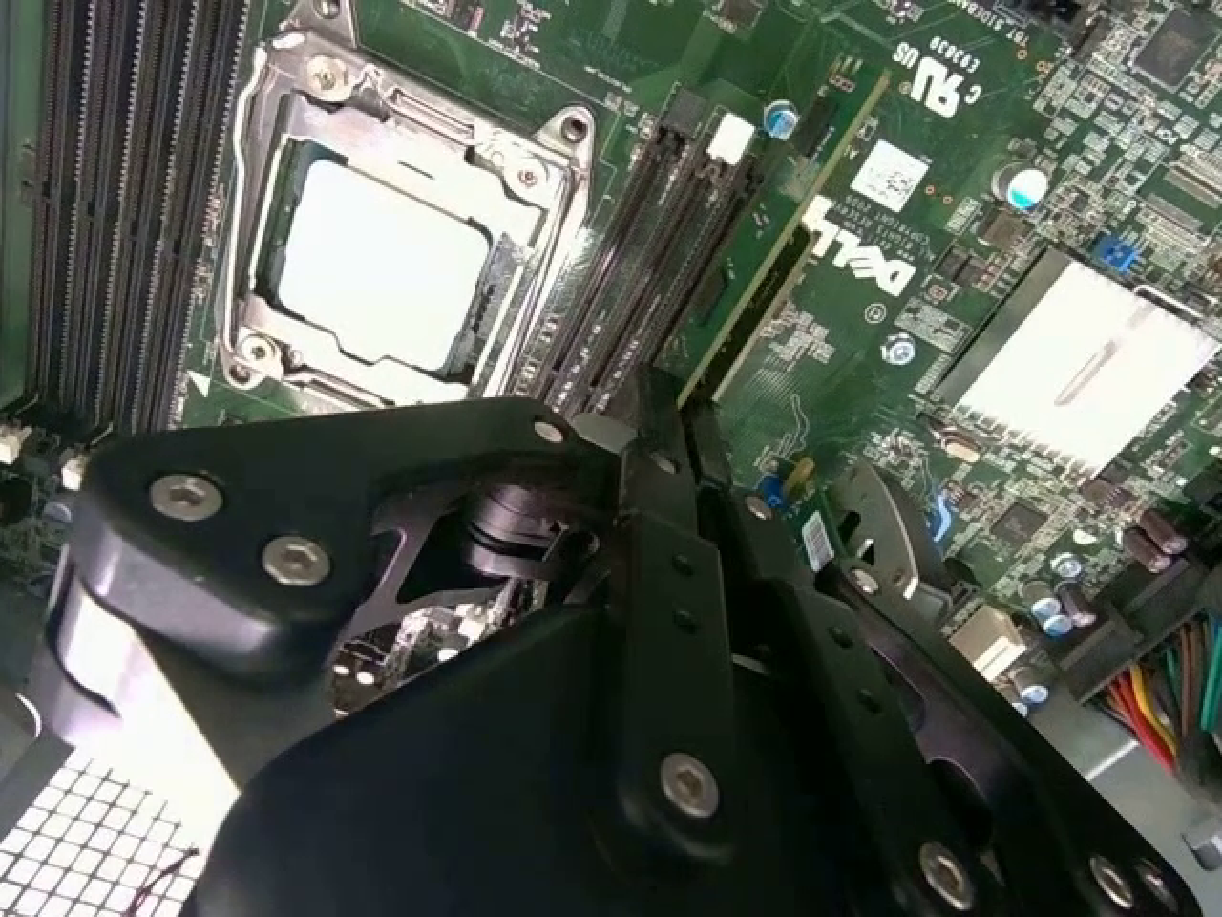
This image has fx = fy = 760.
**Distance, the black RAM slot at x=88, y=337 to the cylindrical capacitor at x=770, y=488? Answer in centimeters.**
It's about 18.5 centimeters.

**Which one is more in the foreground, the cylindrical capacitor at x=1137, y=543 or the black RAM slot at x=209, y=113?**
It's the black RAM slot.

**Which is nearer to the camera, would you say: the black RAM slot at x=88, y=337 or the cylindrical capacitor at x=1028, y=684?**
The black RAM slot is closer to the camera.

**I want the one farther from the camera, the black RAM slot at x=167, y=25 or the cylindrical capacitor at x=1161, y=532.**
It would be the cylindrical capacitor.

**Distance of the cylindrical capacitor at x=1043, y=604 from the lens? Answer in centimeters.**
21.6 centimeters from the camera.

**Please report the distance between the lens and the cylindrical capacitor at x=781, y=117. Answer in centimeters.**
Looks like 15.5 centimeters.

